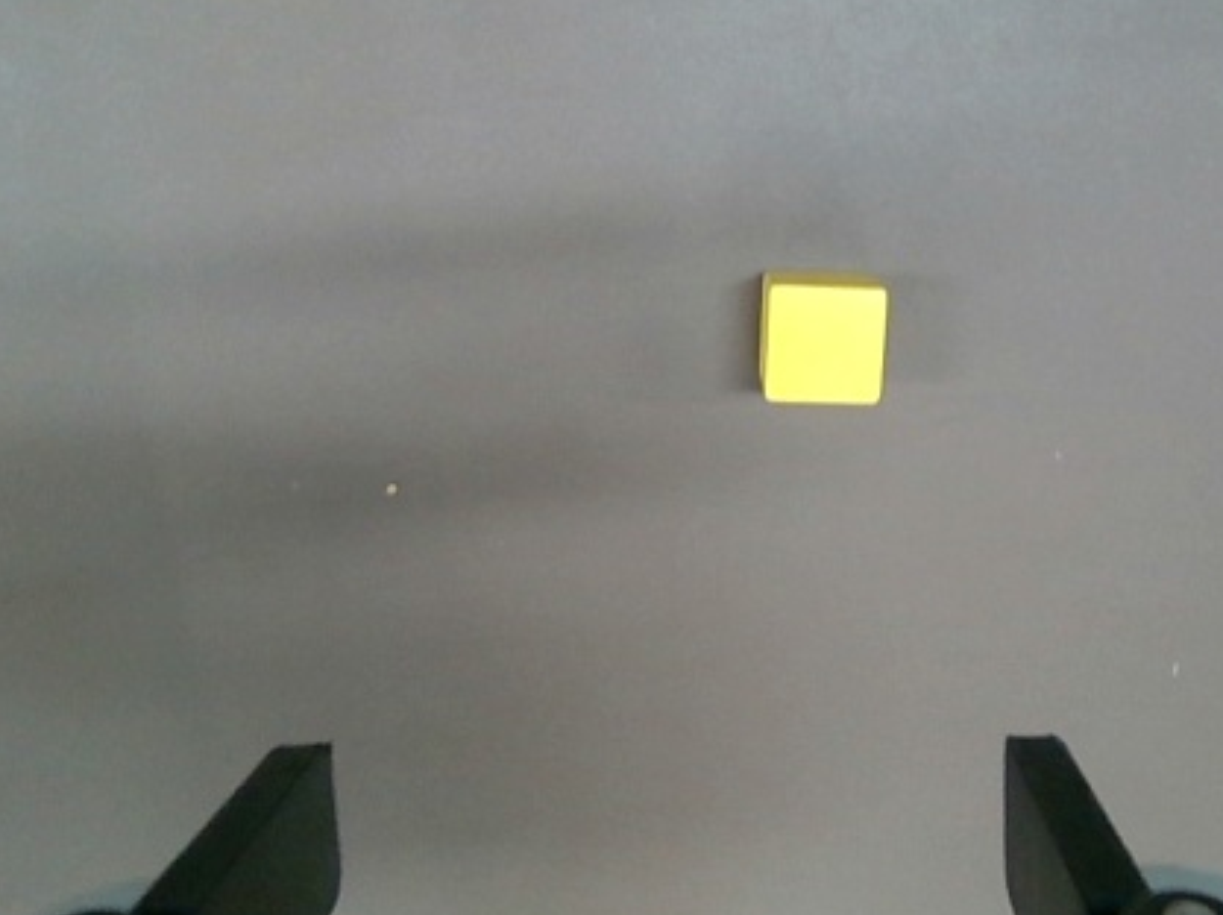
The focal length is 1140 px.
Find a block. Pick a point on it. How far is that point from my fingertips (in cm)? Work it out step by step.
Where the fingertips would meet: at (671, 760), depth ≈ 16.4 cm
Block: at (825, 338), depth ≈ 47.8 cm
Ahead = object depth − fingertip depth = 47.8 − 16.4 = 31.4 cm
Right of the fingertips ≈ 4.4 cm
Down from the fingertips ≈ -6.4 cm
Distance = √(ahead² + right² + down²) = √(31.4² + 4.4² + (-6.4)²) = 32.3 cm
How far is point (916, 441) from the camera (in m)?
0.532
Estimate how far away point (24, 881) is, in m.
0.568
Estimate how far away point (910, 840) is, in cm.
57.5
